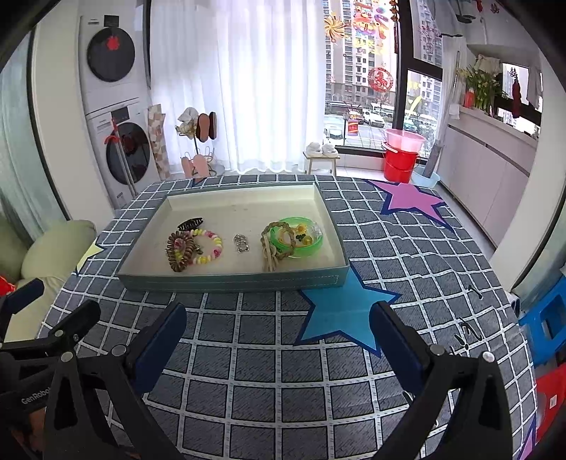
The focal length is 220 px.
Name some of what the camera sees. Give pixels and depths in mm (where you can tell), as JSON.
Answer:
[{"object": "shallow grey-green tray", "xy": [233, 283], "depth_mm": 233}, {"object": "green bangle", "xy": [300, 236]}, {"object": "blue stool", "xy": [544, 318]}, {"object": "brown spiral hair tie", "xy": [180, 251]}, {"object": "pastel bead bracelet", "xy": [211, 245]}, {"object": "tan braided band", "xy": [272, 247]}]

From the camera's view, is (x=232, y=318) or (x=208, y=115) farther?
(x=208, y=115)

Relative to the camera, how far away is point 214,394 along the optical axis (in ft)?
0.509

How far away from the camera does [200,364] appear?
0.178m

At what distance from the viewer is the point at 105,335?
0.621ft

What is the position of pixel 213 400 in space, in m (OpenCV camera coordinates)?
(-0.057, 0.142, 0.151)

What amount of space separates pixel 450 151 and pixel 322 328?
2.132 m

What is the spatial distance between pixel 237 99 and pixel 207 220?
1.646 m

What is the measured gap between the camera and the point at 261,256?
28.6cm

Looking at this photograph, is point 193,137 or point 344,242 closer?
point 344,242

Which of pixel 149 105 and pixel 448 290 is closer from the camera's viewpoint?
pixel 448 290

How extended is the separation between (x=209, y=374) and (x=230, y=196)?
0.302m

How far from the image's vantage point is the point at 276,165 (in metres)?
1.904

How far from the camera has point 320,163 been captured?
176.8cm

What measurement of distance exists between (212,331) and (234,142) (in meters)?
1.869

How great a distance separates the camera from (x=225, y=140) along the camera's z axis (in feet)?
5.796

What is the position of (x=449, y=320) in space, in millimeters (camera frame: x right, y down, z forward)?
(207, 95, 188)

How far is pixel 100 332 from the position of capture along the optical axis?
7.51 inches
